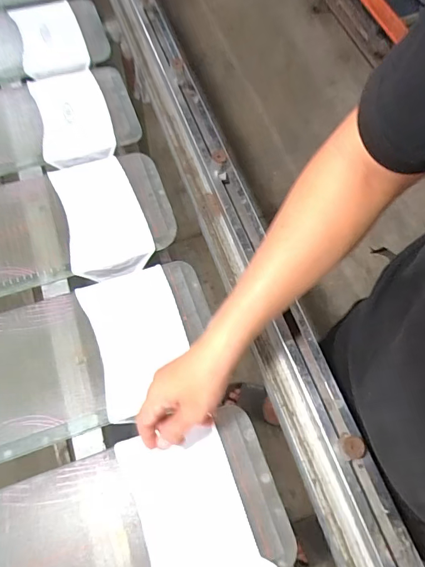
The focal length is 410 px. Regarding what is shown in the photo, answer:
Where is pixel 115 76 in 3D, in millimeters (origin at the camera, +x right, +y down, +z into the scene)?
(-196, -418, 830)

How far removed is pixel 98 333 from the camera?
1.930 ft

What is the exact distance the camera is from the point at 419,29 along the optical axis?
0.301 meters

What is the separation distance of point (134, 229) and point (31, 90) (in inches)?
14.79

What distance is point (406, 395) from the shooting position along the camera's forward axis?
32.4cm

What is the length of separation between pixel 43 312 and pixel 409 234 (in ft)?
2.114

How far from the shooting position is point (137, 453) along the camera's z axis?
526mm

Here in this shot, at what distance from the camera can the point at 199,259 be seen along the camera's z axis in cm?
156.8

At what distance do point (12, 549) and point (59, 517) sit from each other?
0.194 feet

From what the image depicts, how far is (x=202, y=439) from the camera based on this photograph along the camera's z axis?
1.732 feet

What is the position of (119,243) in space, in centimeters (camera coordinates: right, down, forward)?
(-15.0, -6.5, 66.2)

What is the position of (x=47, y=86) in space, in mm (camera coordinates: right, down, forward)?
(-322, -383, 801)

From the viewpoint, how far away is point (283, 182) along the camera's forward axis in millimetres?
1796

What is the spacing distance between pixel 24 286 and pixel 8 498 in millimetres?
287

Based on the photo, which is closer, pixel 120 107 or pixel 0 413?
pixel 0 413

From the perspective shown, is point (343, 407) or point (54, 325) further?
point (54, 325)

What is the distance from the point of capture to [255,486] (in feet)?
1.684

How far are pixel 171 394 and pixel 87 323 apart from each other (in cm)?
22.2

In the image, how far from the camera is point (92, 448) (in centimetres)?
53.3

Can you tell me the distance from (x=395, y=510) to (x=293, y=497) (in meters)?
0.828

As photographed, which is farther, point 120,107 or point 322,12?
point 322,12

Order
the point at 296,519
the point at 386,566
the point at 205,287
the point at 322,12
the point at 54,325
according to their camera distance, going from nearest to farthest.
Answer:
the point at 386,566 → the point at 54,325 → the point at 296,519 → the point at 205,287 → the point at 322,12

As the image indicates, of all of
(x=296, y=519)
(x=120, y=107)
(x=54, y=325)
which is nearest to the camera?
(x=54, y=325)
